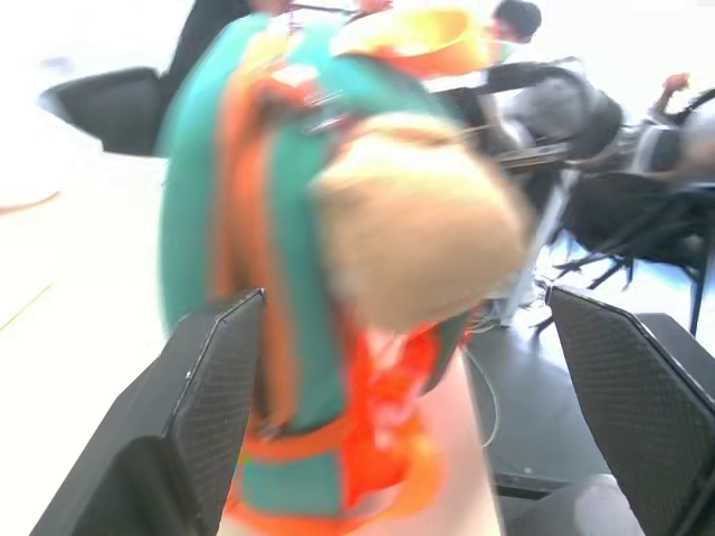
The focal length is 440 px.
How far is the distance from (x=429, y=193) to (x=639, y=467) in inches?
3.21

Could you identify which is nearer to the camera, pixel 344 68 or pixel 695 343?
pixel 695 343

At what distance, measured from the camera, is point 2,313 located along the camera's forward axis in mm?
362

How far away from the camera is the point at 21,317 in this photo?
1.186 ft

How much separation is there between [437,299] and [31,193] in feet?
1.874

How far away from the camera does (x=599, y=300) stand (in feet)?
0.277

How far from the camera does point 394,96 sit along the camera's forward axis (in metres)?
0.157

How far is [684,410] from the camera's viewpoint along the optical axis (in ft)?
0.202

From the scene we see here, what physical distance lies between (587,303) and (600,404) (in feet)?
0.065

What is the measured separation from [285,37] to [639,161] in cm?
31.9

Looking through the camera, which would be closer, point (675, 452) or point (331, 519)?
point (675, 452)

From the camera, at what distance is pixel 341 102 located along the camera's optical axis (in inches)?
5.74

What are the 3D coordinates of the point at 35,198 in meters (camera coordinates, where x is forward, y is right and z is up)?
(0.518, -0.384, 0.085)

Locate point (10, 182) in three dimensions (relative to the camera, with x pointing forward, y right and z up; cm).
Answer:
(50.0, -39.9, 10.0)

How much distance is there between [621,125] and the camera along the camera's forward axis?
0.341m

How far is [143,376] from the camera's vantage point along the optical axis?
6.5 centimetres

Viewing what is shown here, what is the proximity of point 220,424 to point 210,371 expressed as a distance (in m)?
0.010

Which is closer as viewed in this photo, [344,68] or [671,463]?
[671,463]

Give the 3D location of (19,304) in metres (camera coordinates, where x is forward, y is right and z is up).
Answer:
(0.373, -0.290, -0.030)

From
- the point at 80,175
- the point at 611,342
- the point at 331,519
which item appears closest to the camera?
the point at 611,342

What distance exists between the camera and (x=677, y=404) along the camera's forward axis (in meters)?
0.063

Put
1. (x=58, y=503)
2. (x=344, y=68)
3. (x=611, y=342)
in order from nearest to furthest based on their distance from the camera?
1. (x=58, y=503)
2. (x=611, y=342)
3. (x=344, y=68)
